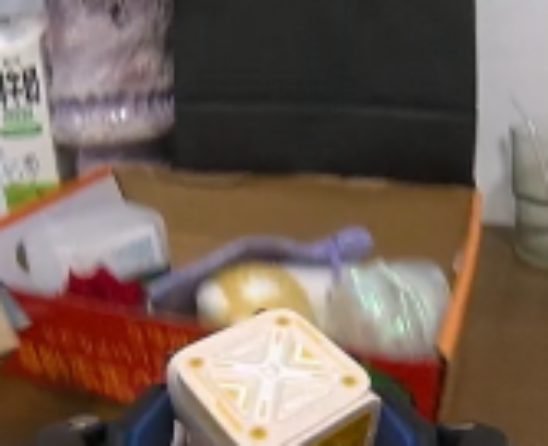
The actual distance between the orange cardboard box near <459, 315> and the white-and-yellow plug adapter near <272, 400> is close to 14.7 centimetres.
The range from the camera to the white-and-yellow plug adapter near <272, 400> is 12.0 centimetres.
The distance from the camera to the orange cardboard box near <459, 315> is 24.2 centimetres.
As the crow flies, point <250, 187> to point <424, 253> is 15.2 centimetres.
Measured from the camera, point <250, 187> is 47.8 centimetres away.
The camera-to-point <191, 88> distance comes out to 48.5 centimetres.
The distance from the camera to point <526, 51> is 49.9 centimetres.
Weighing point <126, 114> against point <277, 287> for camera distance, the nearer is point <277, 287>.
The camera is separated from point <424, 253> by 44.1 centimetres.
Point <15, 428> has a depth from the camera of 28.6 centimetres.
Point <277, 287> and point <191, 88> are 24.2 centimetres apart.
